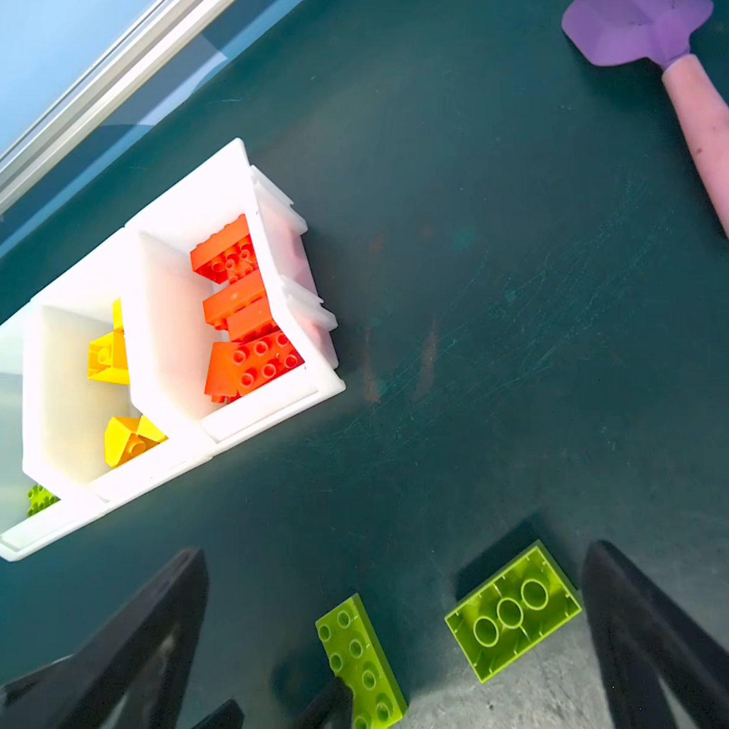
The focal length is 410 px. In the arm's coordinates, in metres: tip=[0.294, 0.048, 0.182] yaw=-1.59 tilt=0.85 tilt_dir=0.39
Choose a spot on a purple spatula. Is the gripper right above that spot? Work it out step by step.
Purple spatula: pixel (621, 31)
Where the gripper would land: (492, 504)
Error right in the image ≈ 0.106 m
Error up in the image ≈ 0.265 m
Image right, in the arm's axes = (cos(yaw), sin(yaw)) = (cos(-1.59), sin(-1.59)) = (-0.019, -1.000)
Image up, in the arm's axes = (-sin(yaw), cos(yaw)) = (1.000, -0.019)
Move = error right * image right + error up * image up = 0.106 * (-0.019, -1.000) + 0.265 * (1.000, -0.019) = (0.263, -0.111) m
Target = tip + move = (0.294, 0.048) + (0.263, -0.111) = (0.557, -0.063) m
Length of the move = sqrt(0.263^2 + (-0.111)^2) = 0.285 m
Lined up (within 0.02 m)? 0.285 >= 0.02, so no
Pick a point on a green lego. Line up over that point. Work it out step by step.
Green lego: pixel (524, 603)
Where the gripper would land: (492, 504)
Error right in the image ≈ 0.015 m
Error up in the image ≈ -0.045 m
Image right, in the arm's axes = (cos(yaw), sin(yaw)) = (cos(-1.59), sin(-1.59)) = (-0.019, -1.000)
Image up, in the arm's axes = (-sin(yaw), cos(yaw)) = (1.000, -0.019)
Move = error right * image right + error up * image up = 0.015 * (-0.019, -1.000) + (-0.045) * (1.000, -0.019) = (-0.045, -0.014) m
Target = tip + move = (0.294, 0.048) + (-0.045, -0.014) = (0.249, 0.034) m
Length of the move = sqrt((-0.045)^2 + (-0.014)^2) = 0.047 m
Already lined up (within 0.02 m)? 0.047 >= 0.02, so no
